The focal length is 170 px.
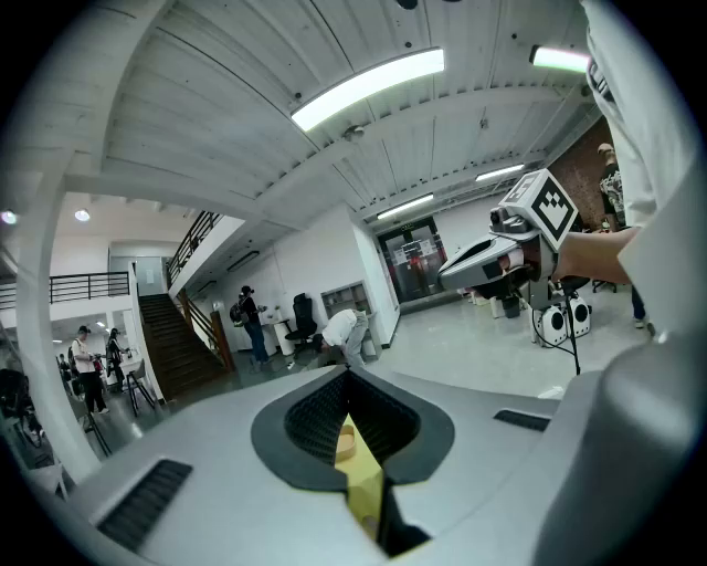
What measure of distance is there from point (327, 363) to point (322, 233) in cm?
246.1

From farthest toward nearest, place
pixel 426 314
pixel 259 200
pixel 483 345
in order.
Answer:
1. pixel 426 314
2. pixel 259 200
3. pixel 483 345

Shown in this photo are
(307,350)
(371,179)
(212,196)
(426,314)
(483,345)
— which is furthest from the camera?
(426,314)

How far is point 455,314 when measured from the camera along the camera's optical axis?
11.161 feet

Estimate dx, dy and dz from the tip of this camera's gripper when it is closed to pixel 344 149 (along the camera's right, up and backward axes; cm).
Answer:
(-8.5, 159.2, -151.4)

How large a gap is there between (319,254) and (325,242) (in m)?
0.268

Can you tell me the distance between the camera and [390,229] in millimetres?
5259

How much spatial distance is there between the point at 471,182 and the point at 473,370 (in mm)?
4608

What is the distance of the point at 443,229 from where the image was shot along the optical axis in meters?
4.770

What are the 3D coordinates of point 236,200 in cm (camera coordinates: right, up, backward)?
(-152.5, 110.3, -184.7)

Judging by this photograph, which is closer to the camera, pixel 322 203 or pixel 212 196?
pixel 212 196

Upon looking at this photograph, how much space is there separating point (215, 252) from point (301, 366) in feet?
8.667

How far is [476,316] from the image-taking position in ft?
9.252

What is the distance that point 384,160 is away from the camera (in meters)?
2.233

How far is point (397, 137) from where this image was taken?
69.95 inches

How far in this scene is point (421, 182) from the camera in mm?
3185

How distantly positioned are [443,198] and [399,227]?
1.714m

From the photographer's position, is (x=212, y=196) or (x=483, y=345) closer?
(x=212, y=196)

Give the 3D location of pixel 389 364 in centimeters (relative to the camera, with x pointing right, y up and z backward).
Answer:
(57.8, -122.3, -231.5)

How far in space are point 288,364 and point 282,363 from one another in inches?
11.73

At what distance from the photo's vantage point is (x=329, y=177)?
2.311m

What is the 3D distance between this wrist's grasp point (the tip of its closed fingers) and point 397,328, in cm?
406.9

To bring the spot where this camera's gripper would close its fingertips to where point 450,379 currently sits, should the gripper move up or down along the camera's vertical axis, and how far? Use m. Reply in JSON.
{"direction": "down", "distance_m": 0.999}

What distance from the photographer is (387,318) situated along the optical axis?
129.96 inches

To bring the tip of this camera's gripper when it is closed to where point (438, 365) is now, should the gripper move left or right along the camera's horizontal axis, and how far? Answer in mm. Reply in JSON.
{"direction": "right", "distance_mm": 1108}

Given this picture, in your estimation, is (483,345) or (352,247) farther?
(352,247)

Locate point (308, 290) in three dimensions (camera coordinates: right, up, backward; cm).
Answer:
(-87.3, -15.5, -339.3)
